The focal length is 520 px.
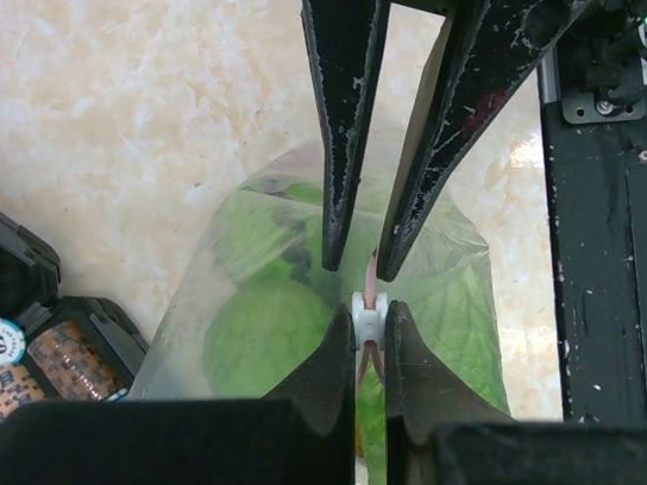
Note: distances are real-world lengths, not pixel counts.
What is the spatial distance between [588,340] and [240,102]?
363 millimetres

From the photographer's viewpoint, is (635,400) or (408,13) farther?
(408,13)

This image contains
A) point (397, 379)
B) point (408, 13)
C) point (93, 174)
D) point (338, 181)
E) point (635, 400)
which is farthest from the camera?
point (93, 174)

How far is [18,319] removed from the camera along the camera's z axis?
422 millimetres

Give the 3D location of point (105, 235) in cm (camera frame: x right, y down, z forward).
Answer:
(-19.3, -0.6, 47.9)

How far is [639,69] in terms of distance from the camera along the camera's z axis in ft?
1.333

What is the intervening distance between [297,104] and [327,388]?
0.405 m

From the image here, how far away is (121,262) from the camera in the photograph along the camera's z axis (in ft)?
1.553

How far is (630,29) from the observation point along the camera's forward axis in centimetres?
40.3

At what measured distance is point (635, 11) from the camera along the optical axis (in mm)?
329

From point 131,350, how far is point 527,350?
32.1cm

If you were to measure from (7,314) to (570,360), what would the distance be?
1.487 feet

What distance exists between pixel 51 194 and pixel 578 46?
48.3 cm

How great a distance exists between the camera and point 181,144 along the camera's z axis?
1.563 ft

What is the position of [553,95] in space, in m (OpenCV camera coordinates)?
(0.199, -0.127, 0.427)

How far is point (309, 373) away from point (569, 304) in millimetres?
376

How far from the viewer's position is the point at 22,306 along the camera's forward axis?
0.425 meters

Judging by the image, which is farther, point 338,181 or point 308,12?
point 338,181

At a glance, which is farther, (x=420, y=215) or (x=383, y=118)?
(x=383, y=118)

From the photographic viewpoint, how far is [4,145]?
1.653 ft

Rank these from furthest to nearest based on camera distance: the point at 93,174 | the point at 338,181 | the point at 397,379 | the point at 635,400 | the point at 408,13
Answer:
the point at 93,174 → the point at 408,13 → the point at 635,400 → the point at 338,181 → the point at 397,379

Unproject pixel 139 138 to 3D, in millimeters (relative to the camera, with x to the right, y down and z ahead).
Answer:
(-164, -94, 483)

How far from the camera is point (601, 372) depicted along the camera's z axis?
0.397 m
